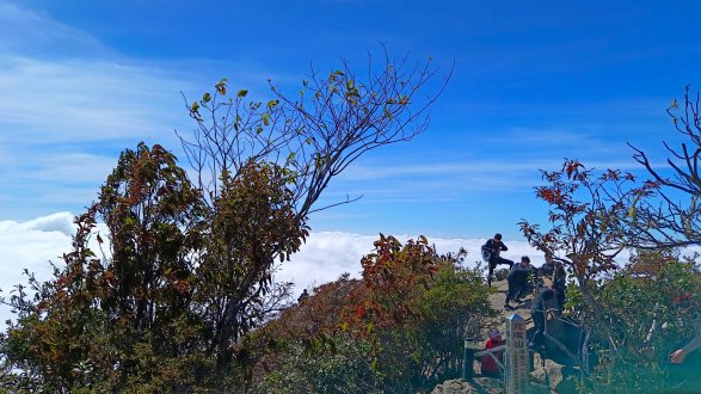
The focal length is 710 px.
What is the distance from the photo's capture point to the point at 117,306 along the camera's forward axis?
6.16 m

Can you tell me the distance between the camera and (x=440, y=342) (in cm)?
1057

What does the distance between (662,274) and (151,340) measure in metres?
6.70

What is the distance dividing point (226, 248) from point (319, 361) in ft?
12.7

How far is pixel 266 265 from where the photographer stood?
6.28 metres

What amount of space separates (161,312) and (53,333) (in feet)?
2.95

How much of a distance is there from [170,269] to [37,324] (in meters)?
1.24

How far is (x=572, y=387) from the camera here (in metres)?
9.99

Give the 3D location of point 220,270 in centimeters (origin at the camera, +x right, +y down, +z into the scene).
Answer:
(-114, 64, 618)

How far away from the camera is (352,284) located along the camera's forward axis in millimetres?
10824

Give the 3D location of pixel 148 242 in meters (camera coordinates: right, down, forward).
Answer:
(-1.72, 0.39, 6.03)

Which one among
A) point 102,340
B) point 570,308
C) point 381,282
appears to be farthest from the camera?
point 570,308

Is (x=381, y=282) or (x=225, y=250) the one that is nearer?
(x=225, y=250)

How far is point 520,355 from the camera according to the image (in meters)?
6.46

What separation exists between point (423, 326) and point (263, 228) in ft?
15.5

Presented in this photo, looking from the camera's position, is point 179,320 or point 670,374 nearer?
point 179,320

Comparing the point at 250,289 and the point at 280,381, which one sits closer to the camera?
the point at 250,289

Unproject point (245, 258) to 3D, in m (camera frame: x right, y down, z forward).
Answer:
(-0.93, 0.54, 6.23)

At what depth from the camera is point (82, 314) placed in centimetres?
604

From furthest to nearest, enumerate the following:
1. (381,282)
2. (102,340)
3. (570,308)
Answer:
(570,308) → (381,282) → (102,340)

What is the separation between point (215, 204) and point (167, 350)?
4.29ft

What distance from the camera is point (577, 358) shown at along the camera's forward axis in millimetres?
7808

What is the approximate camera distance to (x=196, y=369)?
592cm
